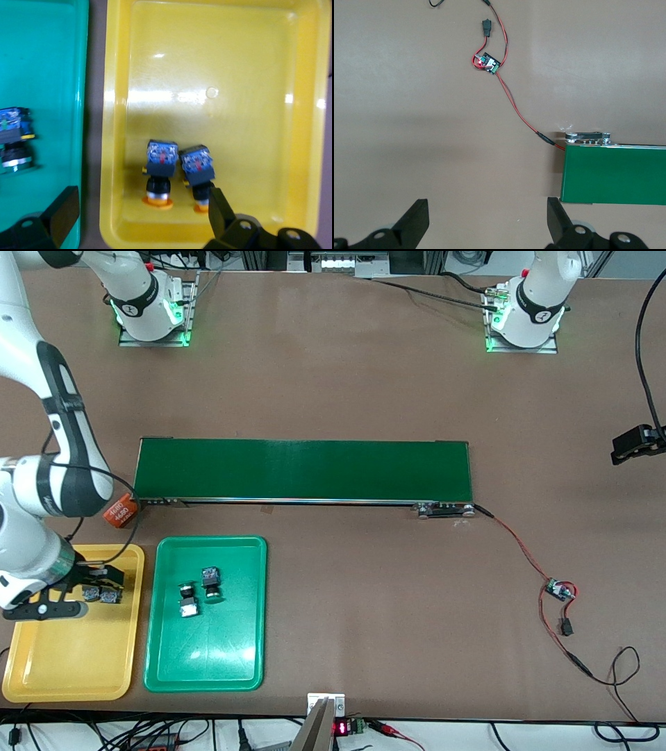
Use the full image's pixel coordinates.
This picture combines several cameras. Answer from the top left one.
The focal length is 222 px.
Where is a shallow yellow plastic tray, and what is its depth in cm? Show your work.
Pixel: (308, 89)
Opposite edges: (103, 109), (324, 117)
Apparent size = sqrt((324 - 103)^2 + (117 - 109)^2) = 221 px
Real size ≈ 26.5 cm
Distance = focal length * real size / apparent size = 222 * 26.5 / 221 = 26.6 cm
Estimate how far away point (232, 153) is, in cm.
29.0
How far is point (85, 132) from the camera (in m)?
0.279
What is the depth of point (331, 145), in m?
0.297
